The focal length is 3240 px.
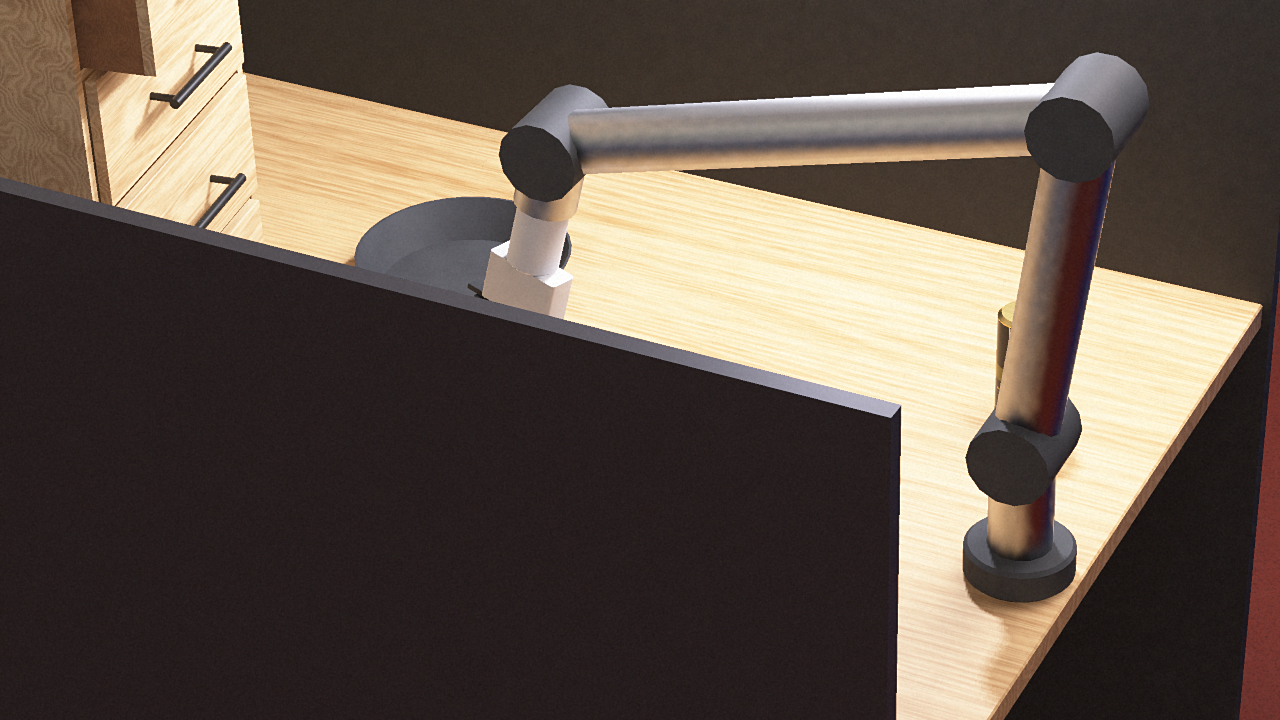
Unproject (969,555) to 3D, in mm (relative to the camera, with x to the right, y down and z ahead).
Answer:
(314, 186, 3089)

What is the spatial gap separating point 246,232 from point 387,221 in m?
0.230

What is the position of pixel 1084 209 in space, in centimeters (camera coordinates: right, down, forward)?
(39.1, -13.2, 284.8)

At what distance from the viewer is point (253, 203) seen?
11.358ft

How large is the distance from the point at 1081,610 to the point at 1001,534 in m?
0.807

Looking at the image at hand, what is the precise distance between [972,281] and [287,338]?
42.05 inches

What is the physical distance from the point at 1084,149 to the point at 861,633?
491 millimetres

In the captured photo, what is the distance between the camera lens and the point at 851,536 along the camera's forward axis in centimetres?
255.2

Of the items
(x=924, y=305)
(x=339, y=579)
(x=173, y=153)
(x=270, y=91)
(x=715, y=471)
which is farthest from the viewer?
(x=270, y=91)

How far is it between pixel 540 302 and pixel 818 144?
0.392m

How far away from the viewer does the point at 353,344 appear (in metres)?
2.702

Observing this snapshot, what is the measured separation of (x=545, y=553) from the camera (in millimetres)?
2720

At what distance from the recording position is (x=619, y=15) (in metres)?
3.720

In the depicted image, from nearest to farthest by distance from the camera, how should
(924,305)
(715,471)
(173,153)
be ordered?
(715,471)
(173,153)
(924,305)

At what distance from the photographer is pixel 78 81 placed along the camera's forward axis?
304.7 cm

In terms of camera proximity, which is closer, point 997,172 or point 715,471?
point 715,471

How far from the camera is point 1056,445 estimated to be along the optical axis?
3003mm

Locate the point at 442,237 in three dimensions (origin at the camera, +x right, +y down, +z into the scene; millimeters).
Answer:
(-224, -139, 3665)

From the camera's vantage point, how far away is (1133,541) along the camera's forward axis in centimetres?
375.5

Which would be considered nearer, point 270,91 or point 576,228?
point 576,228

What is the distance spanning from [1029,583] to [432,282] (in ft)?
2.803

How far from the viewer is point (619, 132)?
3.067 metres
